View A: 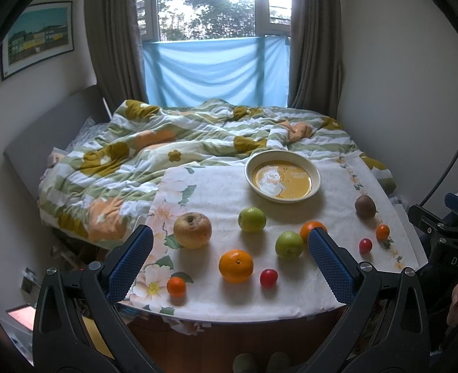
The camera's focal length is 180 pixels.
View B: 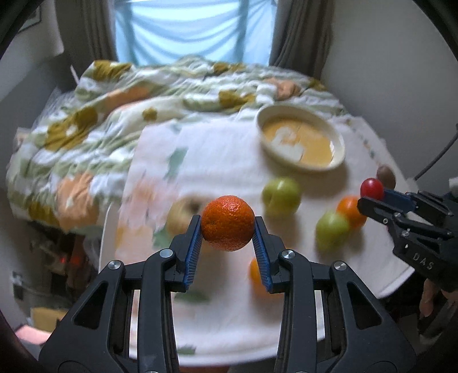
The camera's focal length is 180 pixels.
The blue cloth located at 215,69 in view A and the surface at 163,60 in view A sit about 19 in from each other.
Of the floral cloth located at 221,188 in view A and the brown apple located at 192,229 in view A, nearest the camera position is the brown apple.
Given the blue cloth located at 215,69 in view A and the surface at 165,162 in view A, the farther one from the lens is the blue cloth located at 215,69 in view A.
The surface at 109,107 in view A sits 51 in from the camera.
